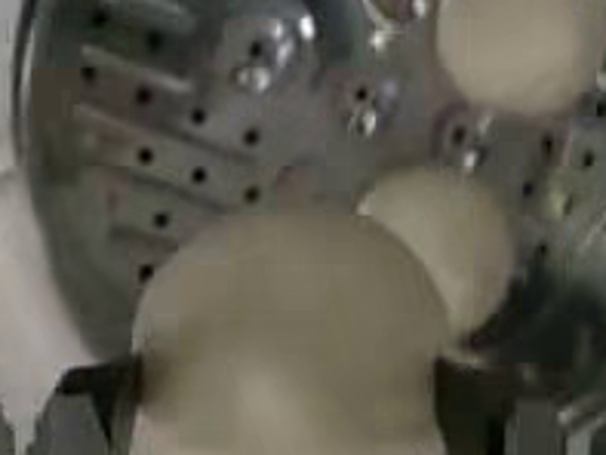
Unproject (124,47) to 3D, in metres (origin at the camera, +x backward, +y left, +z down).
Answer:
(-0.394, 0.072, -0.072)

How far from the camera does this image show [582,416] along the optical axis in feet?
1.377

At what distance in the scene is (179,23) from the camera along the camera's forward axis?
1.309 feet

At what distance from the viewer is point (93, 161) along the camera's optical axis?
40.3 cm

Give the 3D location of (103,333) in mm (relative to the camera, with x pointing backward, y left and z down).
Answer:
(-367, 73, 38)

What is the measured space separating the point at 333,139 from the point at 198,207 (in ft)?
0.213

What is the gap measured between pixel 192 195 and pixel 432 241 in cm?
10.1

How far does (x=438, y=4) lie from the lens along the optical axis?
0.431 meters

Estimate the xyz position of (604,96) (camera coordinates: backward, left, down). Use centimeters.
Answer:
(-47.1, -13.8, -6.1)

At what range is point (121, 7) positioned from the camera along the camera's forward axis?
390 mm

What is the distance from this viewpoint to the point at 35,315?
0.358 metres

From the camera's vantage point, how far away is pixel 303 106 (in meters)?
0.425

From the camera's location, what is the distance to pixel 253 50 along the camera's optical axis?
0.412 metres

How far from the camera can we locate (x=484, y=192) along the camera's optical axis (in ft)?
1.426
